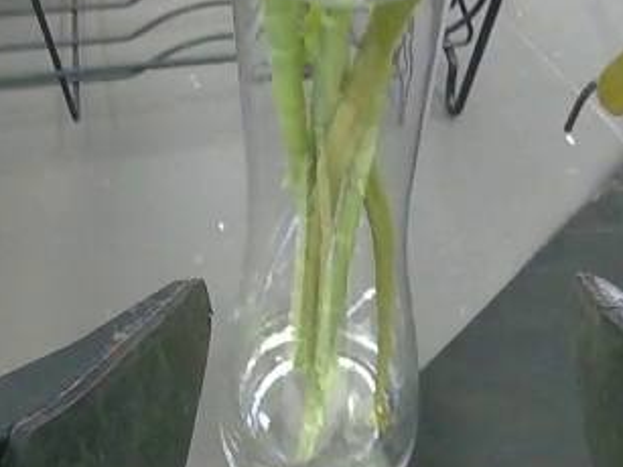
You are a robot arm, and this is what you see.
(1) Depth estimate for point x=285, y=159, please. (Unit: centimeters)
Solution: 15.3 centimeters
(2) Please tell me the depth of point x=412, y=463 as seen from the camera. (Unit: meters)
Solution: 0.283 meters
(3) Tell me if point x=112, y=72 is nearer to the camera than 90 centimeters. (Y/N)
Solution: Y
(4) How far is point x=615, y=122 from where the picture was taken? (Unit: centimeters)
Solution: 37.5 centimeters
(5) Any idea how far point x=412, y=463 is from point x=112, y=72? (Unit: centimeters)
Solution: 23.1 centimeters
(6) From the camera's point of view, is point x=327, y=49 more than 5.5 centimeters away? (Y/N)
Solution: Y
